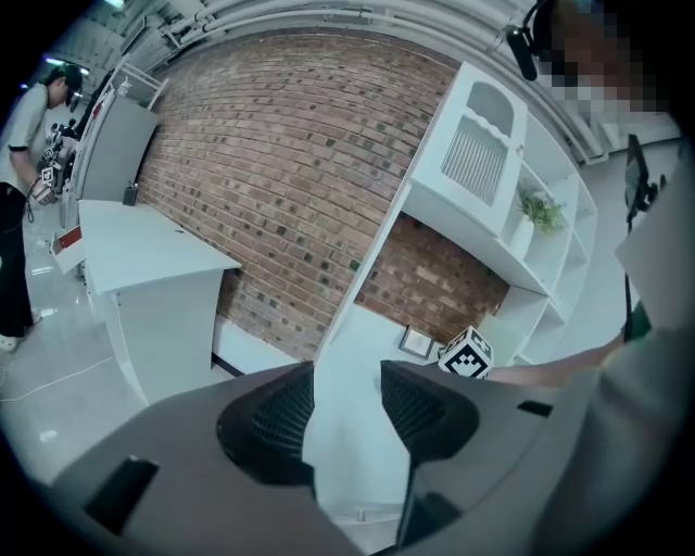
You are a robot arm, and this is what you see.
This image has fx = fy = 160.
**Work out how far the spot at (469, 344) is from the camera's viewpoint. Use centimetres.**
20.7

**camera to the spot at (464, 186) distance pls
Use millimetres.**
356

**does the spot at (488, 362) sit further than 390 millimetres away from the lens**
no

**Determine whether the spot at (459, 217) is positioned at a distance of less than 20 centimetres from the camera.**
no

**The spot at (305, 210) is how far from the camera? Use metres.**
0.718

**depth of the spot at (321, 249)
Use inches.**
29.4

